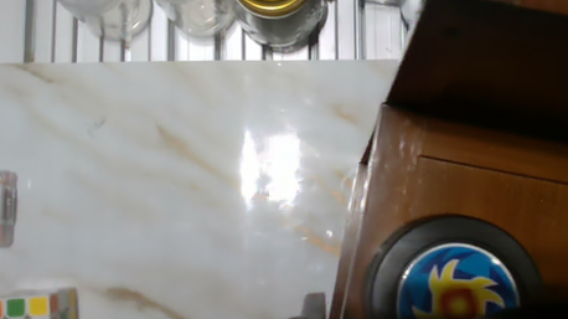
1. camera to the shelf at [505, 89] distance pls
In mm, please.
200 millimeters
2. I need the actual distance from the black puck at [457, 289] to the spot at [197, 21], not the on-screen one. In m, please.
0.373 meters
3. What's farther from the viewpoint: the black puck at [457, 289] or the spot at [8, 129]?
The spot at [8, 129]
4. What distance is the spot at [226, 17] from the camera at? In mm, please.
536 millimeters
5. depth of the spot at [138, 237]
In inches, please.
21.1 inches
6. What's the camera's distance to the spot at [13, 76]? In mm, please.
560 millimeters
